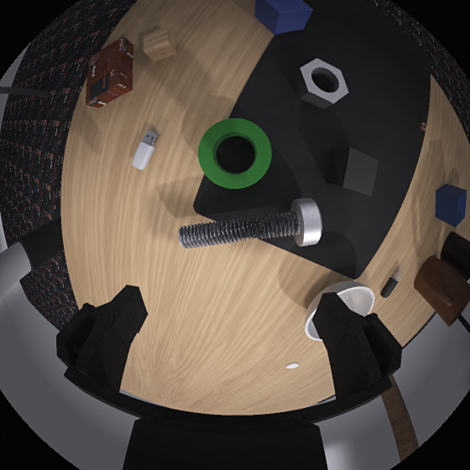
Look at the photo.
**Question:** how far should the hand go to the side and up or down to be in front of the USB stick
**Answer:** The offset is 7.4 cm left and 9.8 cm up.

**Question:** Which would be closer to the fingertips, the cube at (352, 169) or the nut at (325, 75)?
**Answer:** The cube, it's closer.

**Question:** Could you tell me how far to the left or right the bolt is from the fingers?
**Answer:** 3.4 cm right to line up with the bolt.

**Question:** How far laterally do the gripper fingers have to travel to be aligned with the roll of tape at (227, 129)?
**Answer:** That's 0.3 cm left.

**Question:** I want to touch the cube at (161, 53). How should I move, in my own frame?
**Answer:** 6.4 cm left, 19.7 cm up and 6.7 cm forward, relative to the hand.

